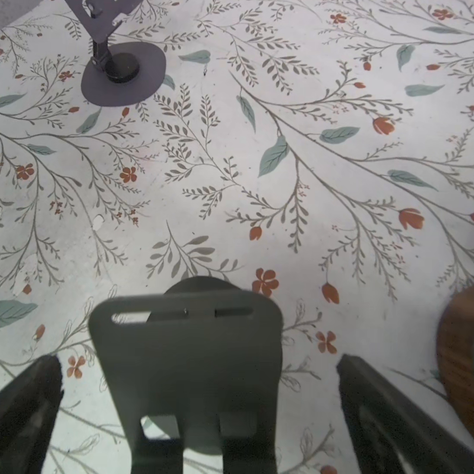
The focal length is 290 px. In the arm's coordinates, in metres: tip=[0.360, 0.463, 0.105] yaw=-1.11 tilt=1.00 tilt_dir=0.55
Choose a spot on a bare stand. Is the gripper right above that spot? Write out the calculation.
Bare stand: at (183, 337)
Going straight down, the gripper lands at: (197, 372)
Error right in the image ≈ -0.003 m
Error up in the image ≈ 0.008 m
Image right, in the arm's axes = (cos(yaw), sin(yaw)) = (cos(-1.11), sin(-1.11)) = (0.445, -0.896)
Image up, in the arm's axes = (-sin(yaw), cos(yaw)) = (0.896, 0.445)
Move = error right · image right + error up · image up = -0.003 · (0.445, -0.896) + 0.008 · (0.896, 0.445) = (0.006, 0.006) m
Target = tip + move = (0.360, 0.463) + (0.006, 0.006) = (0.366, 0.469) m
Length of the move = √(0.006² + 0.006²) = 0.008 m
Lined up (within 0.02 m)? 0.008 < 0.02, so yes
